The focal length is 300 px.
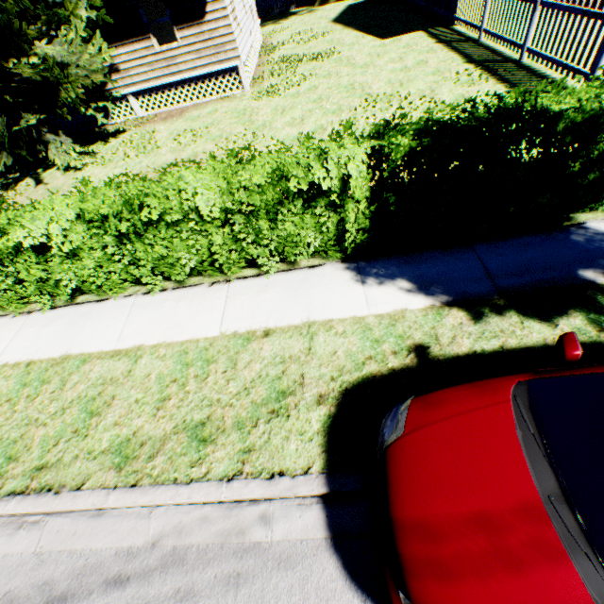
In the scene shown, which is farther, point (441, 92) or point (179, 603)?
point (441, 92)

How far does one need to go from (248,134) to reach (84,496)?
32.7ft

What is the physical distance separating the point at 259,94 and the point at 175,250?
34.6ft

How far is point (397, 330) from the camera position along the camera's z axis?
4.01 meters

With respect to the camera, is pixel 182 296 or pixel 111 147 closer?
pixel 182 296

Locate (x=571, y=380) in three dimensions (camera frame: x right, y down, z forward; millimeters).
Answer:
(1939, 567, 2174)

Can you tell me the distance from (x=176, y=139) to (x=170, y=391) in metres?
9.89

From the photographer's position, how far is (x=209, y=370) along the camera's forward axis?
4.18 m

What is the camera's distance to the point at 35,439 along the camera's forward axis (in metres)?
4.02

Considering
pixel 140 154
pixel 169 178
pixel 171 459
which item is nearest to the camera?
pixel 171 459

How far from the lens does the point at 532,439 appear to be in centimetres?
211

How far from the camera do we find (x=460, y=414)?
7.76 feet

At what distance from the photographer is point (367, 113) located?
9008mm

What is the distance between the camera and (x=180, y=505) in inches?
129

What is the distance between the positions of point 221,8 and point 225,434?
47.3 feet

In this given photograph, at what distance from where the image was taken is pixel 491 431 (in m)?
2.21

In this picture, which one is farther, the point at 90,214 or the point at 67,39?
the point at 67,39

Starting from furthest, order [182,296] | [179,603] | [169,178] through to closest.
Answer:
[182,296], [169,178], [179,603]

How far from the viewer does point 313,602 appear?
8.55 feet

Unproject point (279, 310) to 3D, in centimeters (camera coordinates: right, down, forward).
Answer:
(-34, 12, 464)

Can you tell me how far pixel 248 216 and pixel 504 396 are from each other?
3.87m

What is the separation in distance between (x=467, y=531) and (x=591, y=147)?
482 cm

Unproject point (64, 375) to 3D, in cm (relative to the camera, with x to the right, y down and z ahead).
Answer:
(-364, 112, 463)
